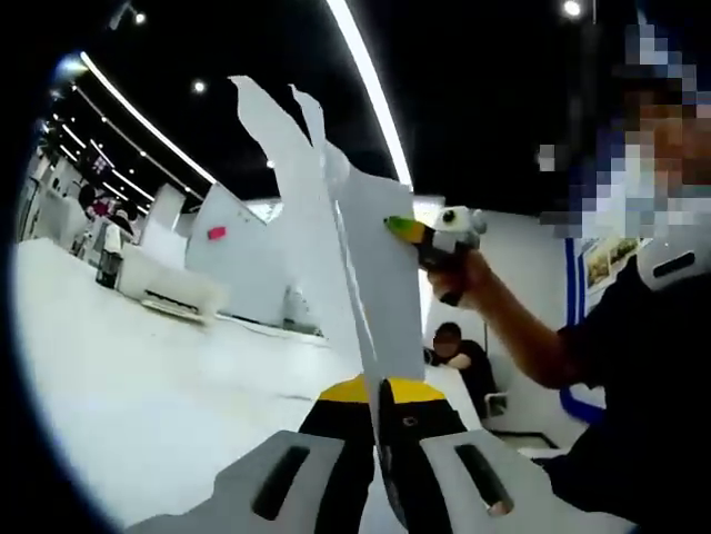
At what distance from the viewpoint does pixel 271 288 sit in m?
1.484

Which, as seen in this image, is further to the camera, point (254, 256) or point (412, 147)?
point (412, 147)

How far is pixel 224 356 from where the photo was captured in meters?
0.396

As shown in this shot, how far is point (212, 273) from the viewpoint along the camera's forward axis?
100.4 centimetres

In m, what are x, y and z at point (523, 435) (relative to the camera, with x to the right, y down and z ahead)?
(1.545, 1.737, 1.586)

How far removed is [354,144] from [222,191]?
2164 mm

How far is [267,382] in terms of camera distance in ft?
1.164

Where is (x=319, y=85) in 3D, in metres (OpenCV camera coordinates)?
(-0.589, -1.929, 1.864)

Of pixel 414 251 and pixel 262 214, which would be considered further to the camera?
pixel 262 214

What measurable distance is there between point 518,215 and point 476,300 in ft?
9.232

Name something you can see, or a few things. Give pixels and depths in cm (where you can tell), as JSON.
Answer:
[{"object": "table", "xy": [144, 389]}, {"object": "whiteboard", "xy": [239, 250], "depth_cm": 117.2}, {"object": "white printer", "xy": [167, 292]}, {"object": "seated person", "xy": [467, 350]}]

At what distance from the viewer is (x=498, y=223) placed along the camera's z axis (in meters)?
2.579

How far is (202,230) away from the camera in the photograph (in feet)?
2.974

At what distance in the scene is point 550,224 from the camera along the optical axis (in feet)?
7.612

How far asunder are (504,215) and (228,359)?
3048 mm

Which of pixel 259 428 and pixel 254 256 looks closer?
pixel 259 428

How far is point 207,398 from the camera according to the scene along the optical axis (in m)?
0.196

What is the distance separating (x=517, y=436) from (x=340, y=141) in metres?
4.006
